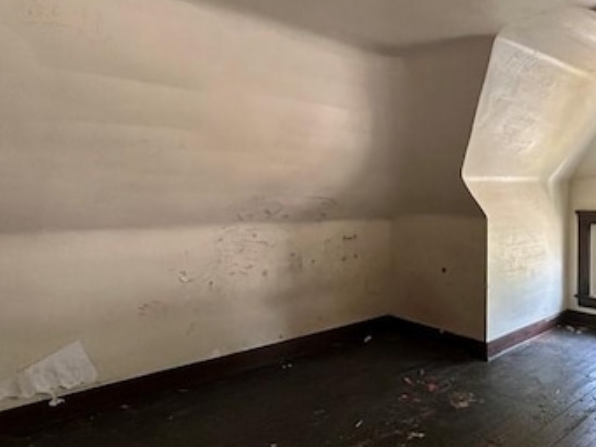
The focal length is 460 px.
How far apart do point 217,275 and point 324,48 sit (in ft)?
5.96

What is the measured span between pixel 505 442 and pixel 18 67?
2908 millimetres

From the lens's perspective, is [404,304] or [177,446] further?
[404,304]

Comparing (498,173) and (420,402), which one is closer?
(420,402)

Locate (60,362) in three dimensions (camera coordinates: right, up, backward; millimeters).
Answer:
(-1317, -798, -3124)

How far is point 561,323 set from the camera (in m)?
4.09

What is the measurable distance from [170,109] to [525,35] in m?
2.07

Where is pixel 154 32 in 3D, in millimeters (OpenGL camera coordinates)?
(-631, 909, -2308)

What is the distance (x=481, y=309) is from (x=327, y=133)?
1.85 metres

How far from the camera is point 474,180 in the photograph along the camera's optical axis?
11.2 ft

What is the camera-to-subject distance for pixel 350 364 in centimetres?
366

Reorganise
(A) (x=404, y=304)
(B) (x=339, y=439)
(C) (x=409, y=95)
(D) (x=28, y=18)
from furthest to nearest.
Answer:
(A) (x=404, y=304)
(C) (x=409, y=95)
(B) (x=339, y=439)
(D) (x=28, y=18)

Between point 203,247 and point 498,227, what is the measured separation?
89.8 inches

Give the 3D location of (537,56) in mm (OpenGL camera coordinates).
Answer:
(1616, 1130, -2740)

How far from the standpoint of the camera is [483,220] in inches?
135

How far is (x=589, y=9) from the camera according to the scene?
6.52ft

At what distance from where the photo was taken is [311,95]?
9.59 feet

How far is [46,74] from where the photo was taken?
230 cm

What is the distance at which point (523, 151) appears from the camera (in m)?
3.47

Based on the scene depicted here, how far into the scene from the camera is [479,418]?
2581mm

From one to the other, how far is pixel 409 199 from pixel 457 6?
81.3 inches

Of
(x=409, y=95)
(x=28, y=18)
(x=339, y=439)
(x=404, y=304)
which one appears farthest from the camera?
(x=404, y=304)

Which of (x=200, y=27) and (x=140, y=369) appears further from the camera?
(x=140, y=369)
